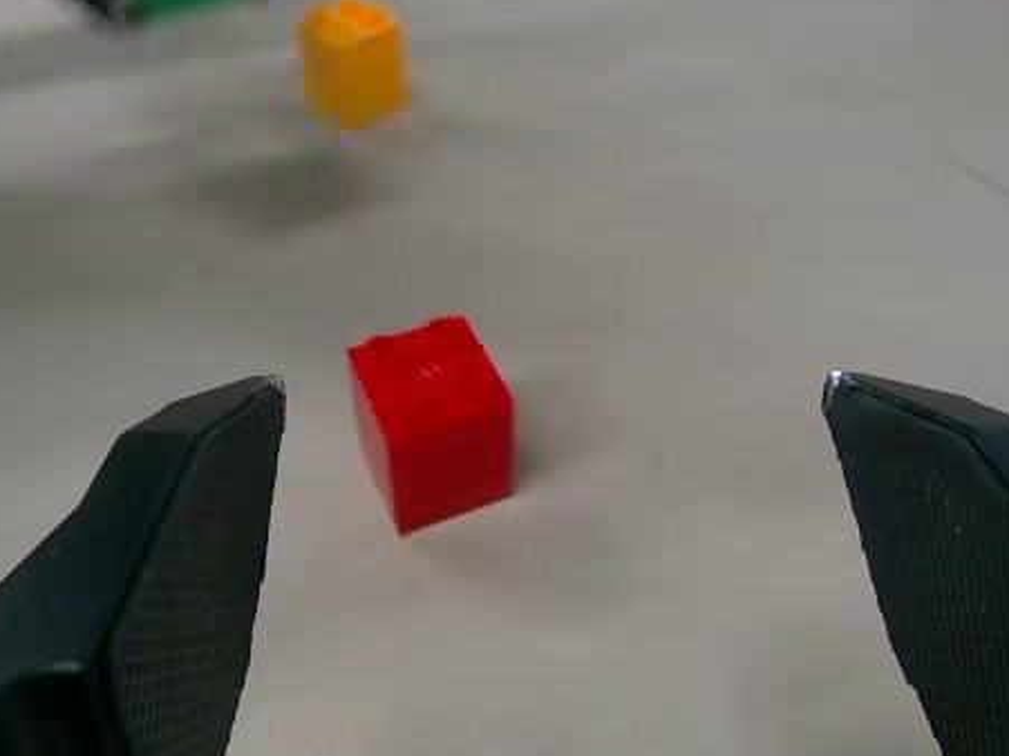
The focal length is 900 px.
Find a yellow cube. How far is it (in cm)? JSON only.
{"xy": [352, 39], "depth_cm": 33.6}
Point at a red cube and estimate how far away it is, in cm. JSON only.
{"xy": [430, 397], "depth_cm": 19.9}
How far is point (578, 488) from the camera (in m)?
0.222
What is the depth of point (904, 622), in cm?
8.5
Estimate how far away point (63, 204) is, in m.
0.318
